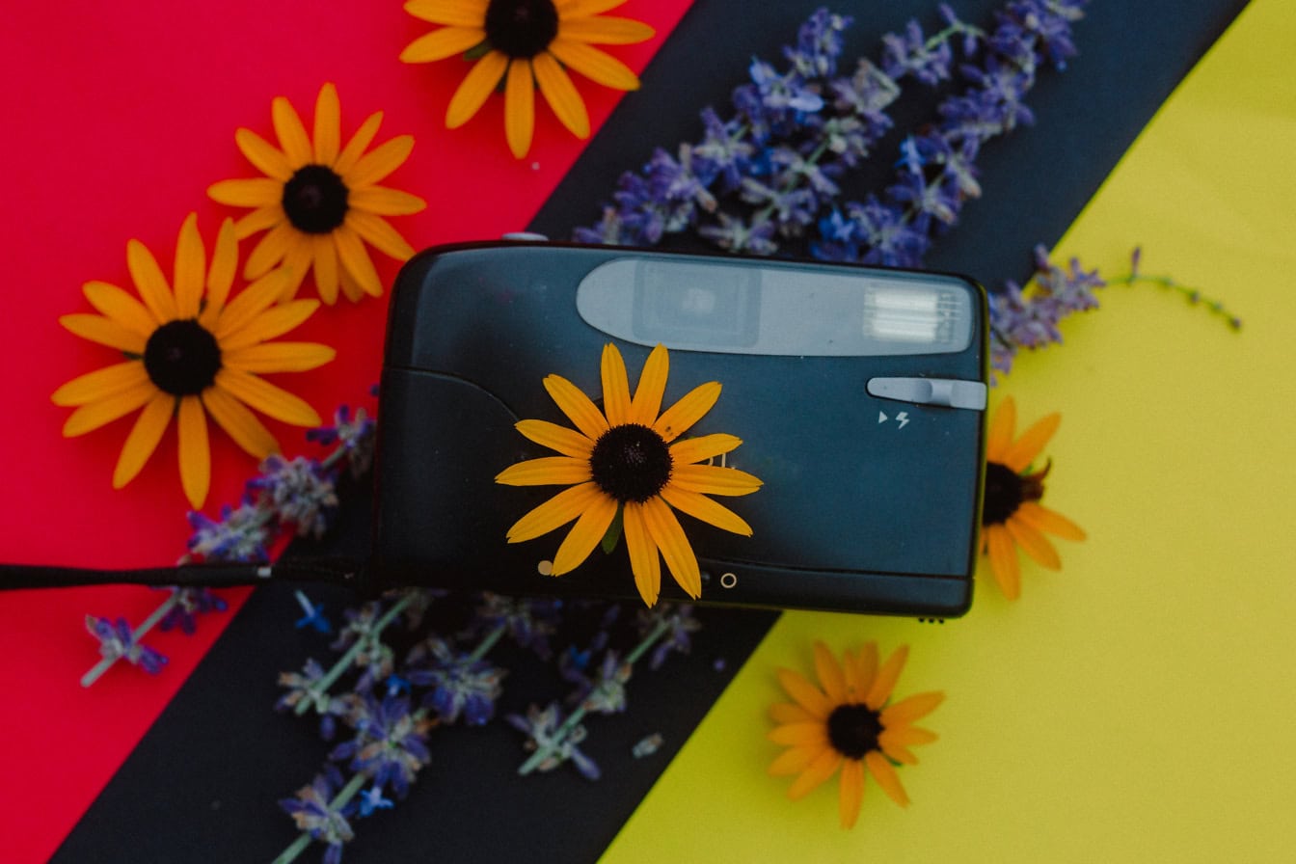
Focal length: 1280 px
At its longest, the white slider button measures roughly 2.4 centimetres.
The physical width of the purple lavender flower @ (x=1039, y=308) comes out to 1.8 centimetres.
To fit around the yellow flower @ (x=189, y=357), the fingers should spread 5.9 centimetres.
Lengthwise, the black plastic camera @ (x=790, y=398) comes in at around 12.2 centimetres.
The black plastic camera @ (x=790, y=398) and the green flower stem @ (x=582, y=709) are 9.3 centimetres apart.
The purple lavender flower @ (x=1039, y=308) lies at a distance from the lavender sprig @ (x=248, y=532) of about 19.3 centimetres.
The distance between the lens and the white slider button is 25.9 centimetres.
